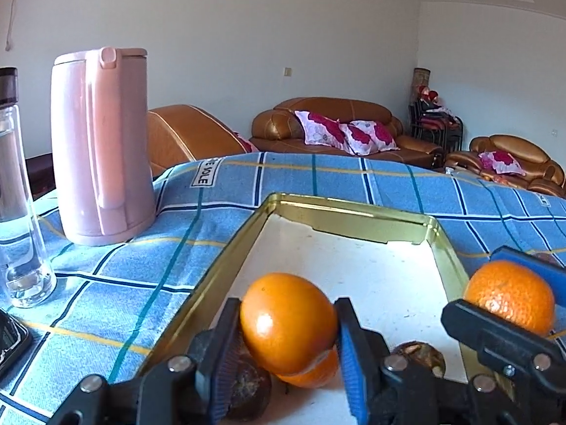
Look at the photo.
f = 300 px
Question: Which direction in the image, down or up, should the gold tray at [369, 223] be moved toward the orange at [286, 316]?
Answer: Down.

Question: To be horizontally centred in the wrist-camera photo, does the pink kettle need to move right or left?
Answer: Right.

Question: Keeping the pink kettle where it is, which way must the dark brown fruit at [251, 390] be moved to reach it, right or left?
Answer: Left.

Question: The gold tray at [369, 223] is the target. Which way does the pink kettle have to move in the image to reach it, right or left?
Answer: Right.

Question: Judging by the photo, is the orange at [286, 316] more to the left or more to the right than the pink kettle?
Answer: Right.

Question: Considering only the image's vertical axis, to reach the dark brown fruit at [251, 390], which way does the orange at [286, 316] need to move?
Answer: Down.

Question: In image coordinates, must the orange at [286, 316] move up or down to reach the pink kettle?
Answer: Up.

